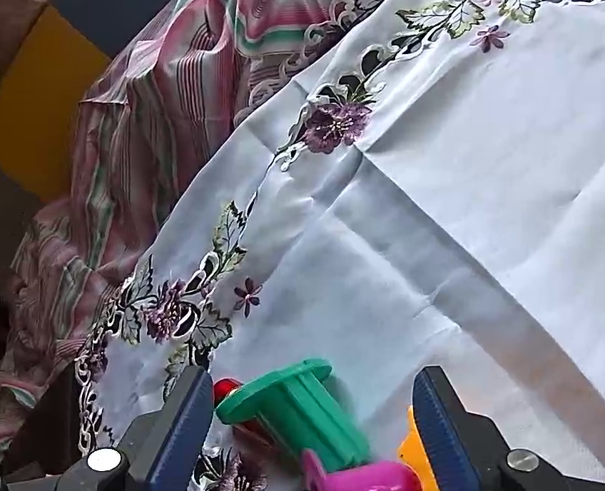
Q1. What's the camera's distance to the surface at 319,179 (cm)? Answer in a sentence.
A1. The z-distance from the camera to the surface at 319,179 is 33.3 cm.

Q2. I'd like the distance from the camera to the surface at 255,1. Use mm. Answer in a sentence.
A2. The surface at 255,1 has a depth from the camera of 453 mm.

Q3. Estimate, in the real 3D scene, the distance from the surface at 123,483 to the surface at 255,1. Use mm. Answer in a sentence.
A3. The actual distance between the surface at 123,483 and the surface at 255,1 is close to 505 mm.

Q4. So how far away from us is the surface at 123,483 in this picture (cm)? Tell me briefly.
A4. The depth of the surface at 123,483 is 7.3 cm.

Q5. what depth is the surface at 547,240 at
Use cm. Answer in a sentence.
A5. In camera coordinates, the surface at 547,240 has a depth of 18.7 cm.

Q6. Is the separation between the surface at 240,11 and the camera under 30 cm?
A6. No

